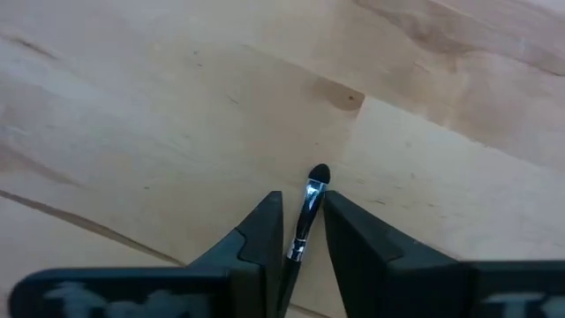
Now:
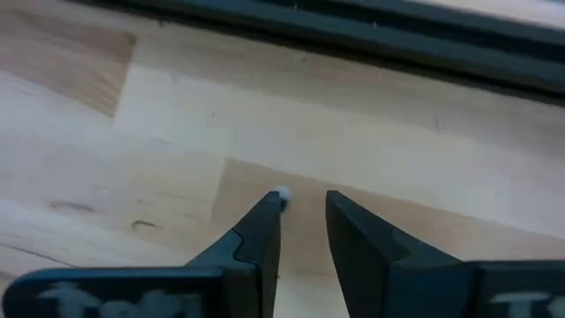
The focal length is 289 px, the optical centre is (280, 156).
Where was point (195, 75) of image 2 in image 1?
out of view
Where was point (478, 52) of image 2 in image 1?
out of view
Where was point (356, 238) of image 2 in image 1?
on the gripper
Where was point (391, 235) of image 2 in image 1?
on the gripper
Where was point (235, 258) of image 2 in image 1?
on the gripper
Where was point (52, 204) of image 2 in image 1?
out of view
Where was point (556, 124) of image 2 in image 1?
out of view
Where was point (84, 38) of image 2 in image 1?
out of view
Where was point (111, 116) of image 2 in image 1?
out of view
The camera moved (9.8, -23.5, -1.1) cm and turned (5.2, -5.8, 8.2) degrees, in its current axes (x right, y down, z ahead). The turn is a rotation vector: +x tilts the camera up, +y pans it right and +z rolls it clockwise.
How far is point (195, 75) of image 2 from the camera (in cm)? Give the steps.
In image 1: out of view, so can't triangulate
Depth by eye ≈ 12.4 cm
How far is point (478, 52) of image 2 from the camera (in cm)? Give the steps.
In image 1: out of view, so can't triangulate
Depth by eye ≈ 10.1 cm
